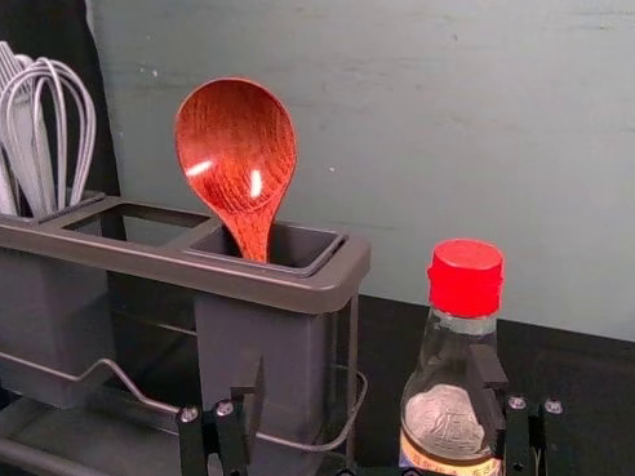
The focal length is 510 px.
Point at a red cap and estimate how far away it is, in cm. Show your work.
Location: (467, 266)
Opposite edges: (465, 239), (465, 316)
Size in pixels = 316 - 239 = 77 px
Physical size ≈ 3.3 cm
Depth = focal length * physical size / size in pixels = 510 * 3.3 / 77 = 21.9 cm
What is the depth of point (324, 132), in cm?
80.5
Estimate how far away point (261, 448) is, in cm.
24.3
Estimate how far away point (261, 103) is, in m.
0.252
